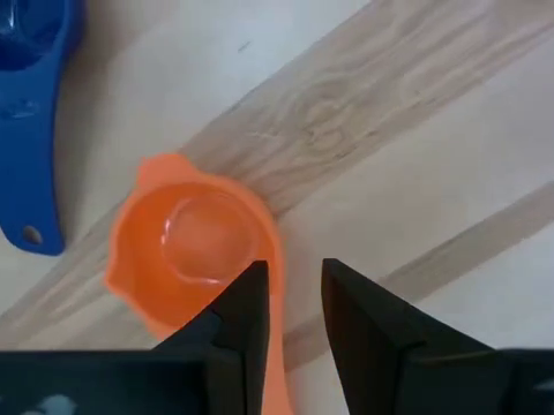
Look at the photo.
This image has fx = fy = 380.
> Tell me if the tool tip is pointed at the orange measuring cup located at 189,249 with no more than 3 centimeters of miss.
no
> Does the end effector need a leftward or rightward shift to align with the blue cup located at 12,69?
left
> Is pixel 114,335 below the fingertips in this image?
yes
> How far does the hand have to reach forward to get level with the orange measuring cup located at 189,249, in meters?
0.043 meters
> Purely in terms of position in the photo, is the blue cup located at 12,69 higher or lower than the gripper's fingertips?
higher
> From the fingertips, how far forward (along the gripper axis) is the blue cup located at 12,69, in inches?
2.1 inches
